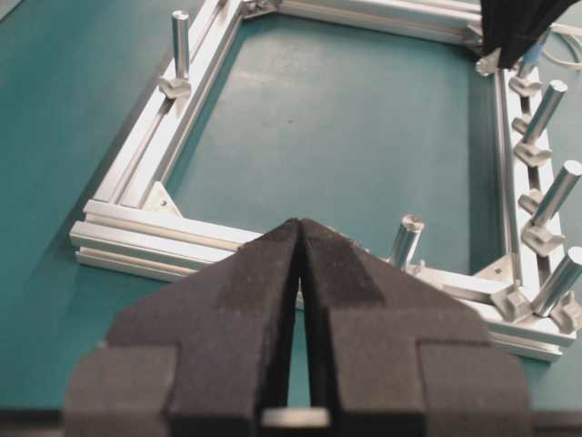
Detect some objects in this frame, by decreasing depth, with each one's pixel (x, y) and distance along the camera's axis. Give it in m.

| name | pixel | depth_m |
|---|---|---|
| silver metal rod | [530, 59] | 0.473 |
| silver metal rod | [180, 19] | 0.412 |
| silver metal rod | [556, 90] | 0.390 |
| aluminum profile frame | [130, 224] | 0.358 |
| silver metal rod | [570, 173] | 0.342 |
| silver metal rod | [405, 244] | 0.316 |
| silver metal rod | [559, 283] | 0.311 |

